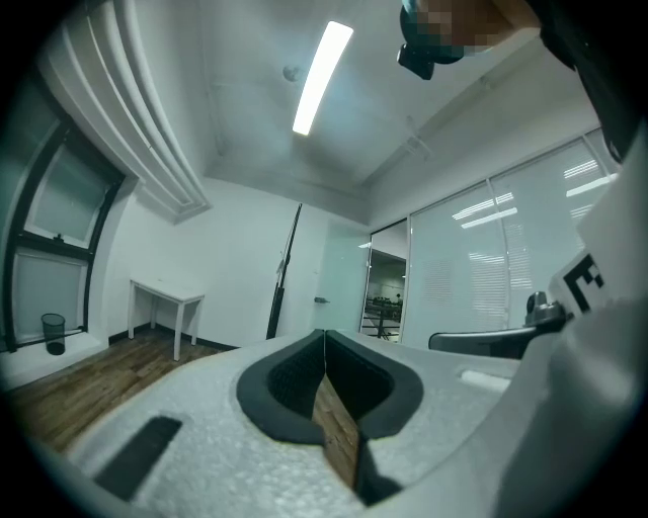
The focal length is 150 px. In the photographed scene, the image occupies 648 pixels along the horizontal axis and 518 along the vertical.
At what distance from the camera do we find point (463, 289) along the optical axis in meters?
1.147

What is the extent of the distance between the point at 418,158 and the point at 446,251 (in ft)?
5.349

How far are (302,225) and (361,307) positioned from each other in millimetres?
1721

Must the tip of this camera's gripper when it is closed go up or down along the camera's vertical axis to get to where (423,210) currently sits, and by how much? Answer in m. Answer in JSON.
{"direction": "up", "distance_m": 0.664}

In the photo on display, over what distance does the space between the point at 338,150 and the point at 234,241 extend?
2.292m

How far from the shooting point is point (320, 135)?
6.792 feet

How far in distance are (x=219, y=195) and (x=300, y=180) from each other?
1.440 metres

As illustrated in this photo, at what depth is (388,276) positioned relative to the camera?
10.929 feet

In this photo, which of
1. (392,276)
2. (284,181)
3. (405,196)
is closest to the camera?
(405,196)

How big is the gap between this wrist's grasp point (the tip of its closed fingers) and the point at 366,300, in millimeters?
2678

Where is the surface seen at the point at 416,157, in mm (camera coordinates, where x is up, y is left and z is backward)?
(1628, -1506, -2011)

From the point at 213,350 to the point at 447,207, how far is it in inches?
141.51

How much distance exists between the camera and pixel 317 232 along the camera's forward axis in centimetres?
251.4

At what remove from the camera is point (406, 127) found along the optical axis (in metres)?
1.642

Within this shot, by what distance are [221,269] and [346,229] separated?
2147mm

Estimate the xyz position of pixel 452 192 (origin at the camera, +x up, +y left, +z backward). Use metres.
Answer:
(0.741, -1.474, -1.384)

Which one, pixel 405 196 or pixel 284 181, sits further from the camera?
pixel 284 181

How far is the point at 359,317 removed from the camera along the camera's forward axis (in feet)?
8.133

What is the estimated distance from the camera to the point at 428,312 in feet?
4.660

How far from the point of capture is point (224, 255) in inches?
79.63

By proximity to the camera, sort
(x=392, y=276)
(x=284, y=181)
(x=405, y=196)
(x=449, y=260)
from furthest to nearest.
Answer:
(x=392, y=276) → (x=284, y=181) → (x=405, y=196) → (x=449, y=260)

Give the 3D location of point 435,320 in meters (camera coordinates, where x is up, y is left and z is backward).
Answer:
(-0.661, -1.158, -1.314)

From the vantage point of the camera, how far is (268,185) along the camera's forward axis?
95.66 inches

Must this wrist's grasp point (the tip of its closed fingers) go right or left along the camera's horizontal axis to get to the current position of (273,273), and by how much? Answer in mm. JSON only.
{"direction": "left", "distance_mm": 759}

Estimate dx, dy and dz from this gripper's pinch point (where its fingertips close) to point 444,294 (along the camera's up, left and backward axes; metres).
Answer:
(-0.340, -1.231, -1.198)

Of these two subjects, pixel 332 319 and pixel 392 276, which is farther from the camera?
pixel 392 276

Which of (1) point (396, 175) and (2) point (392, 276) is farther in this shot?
(2) point (392, 276)
